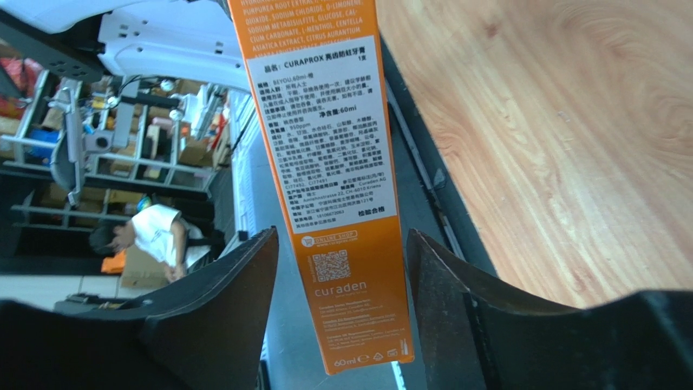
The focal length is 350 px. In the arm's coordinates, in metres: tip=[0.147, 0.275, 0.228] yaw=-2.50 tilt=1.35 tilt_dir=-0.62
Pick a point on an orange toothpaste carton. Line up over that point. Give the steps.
Orange toothpaste carton: at (309, 39)
Where the gripper would land: (565, 265)
Offset right in the image: about 0.048 m (measured parallel to the ground, though from here the point appears left of the landing spot)
Offset up in the image: about 0.043 m
Image right, in the arm's axes = (cos(yaw), sin(yaw)) = (cos(-2.50), sin(-2.50)) = (-0.801, -0.598)
Image up, in the arm's axes = (-sin(yaw), cos(yaw)) = (0.598, -0.801)
Move = offset right * image right + offset up * image up = 0.048 * (-0.801, -0.598) + 0.043 * (0.598, -0.801) = (-0.013, -0.063) m
Goal = tip + move = (0.147, 0.275) + (-0.013, -0.063) = (0.134, 0.212) m
Length of the move = sqrt((-0.013)^2 + (-0.063)^2) = 0.064 m
Lined up already (within 0.02 m)? 0.064 >= 0.02, so no
